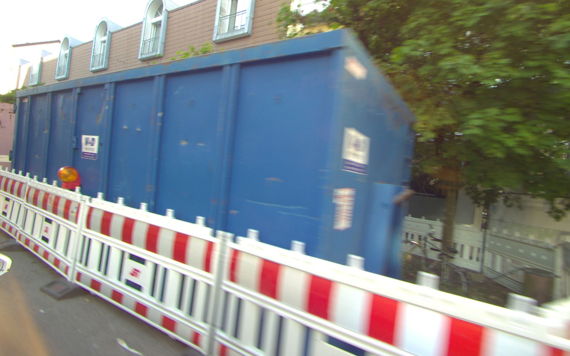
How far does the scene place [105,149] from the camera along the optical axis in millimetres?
3523

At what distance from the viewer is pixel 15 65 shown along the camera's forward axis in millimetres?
36280

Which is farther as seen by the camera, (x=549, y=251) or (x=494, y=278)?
(x=494, y=278)

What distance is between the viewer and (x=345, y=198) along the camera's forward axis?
82.8 inches

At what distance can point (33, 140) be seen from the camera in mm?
5071

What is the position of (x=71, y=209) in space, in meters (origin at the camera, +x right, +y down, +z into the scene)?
(-2.64, 0.27, 3.59)

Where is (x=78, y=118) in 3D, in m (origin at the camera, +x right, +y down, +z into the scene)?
(-2.87, -0.90, 4.05)

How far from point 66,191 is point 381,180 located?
3.98 m

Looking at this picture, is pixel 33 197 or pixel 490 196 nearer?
pixel 33 197

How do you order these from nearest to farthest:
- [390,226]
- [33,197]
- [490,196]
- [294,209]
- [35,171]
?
[294,209], [390,226], [33,197], [35,171], [490,196]

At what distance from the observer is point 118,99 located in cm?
343

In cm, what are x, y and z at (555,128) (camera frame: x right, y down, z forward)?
(313, -64, 340)

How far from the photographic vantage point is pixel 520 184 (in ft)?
14.8

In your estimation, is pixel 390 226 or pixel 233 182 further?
pixel 390 226

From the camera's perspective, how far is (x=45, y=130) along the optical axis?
4.67 m

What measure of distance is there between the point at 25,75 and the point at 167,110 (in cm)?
4343

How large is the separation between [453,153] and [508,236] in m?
2.50

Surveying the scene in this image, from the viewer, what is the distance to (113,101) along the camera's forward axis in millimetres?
3488

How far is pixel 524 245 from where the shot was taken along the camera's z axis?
5.23m

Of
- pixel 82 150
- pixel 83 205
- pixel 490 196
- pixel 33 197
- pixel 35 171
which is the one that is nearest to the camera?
pixel 83 205

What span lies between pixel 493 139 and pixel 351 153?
2550 mm

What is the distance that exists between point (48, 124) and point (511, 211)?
8759 mm

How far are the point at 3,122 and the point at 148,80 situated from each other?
6503 mm
